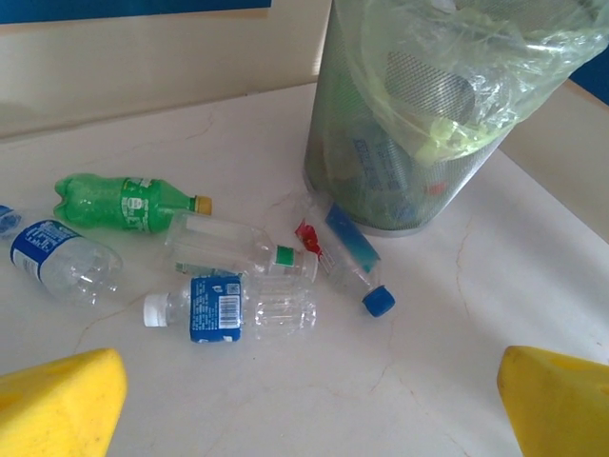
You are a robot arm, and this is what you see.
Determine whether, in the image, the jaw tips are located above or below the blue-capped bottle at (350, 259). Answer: In the image, the jaw tips are below the blue-capped bottle at (350, 259).
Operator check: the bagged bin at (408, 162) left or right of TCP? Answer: With the gripper as reference, the bagged bin at (408, 162) sits to the right.
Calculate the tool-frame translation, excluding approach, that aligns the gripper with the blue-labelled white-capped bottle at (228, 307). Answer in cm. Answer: The in-plane displacement from the gripper axis to the blue-labelled white-capped bottle at (228, 307) amounts to 7.2 centimeters left and 14.0 centimeters down.
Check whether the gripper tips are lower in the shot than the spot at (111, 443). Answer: No.
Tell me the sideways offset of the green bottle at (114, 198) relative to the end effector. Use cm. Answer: The side-to-side move that centers the gripper on the green bottle at (114, 198) is 20.5 centimeters left.
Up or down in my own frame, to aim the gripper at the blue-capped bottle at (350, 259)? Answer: To aim directly at the blue-capped bottle at (350, 259), the end effector must shift, in its own frame, down.
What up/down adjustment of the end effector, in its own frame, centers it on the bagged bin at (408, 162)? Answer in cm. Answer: The up/down offset of the bagged bin at (408, 162) from the tool axis, in the tool frame, is 3.4 centimeters down.
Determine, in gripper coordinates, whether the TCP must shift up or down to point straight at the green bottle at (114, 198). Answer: For pointing at the green bottle at (114, 198), the required vertical shift in the end effector's frame is down.
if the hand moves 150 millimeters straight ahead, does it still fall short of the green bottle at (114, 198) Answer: yes
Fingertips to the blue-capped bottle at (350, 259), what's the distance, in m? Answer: The straight-line distance between the gripper tips and the blue-capped bottle at (350, 259) is 0.347 meters.
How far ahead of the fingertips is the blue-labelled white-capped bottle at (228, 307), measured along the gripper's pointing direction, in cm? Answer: The forward offset of the blue-labelled white-capped bottle at (228, 307) from the gripper's fingertips along the gripper's axis is 20.6 centimeters.
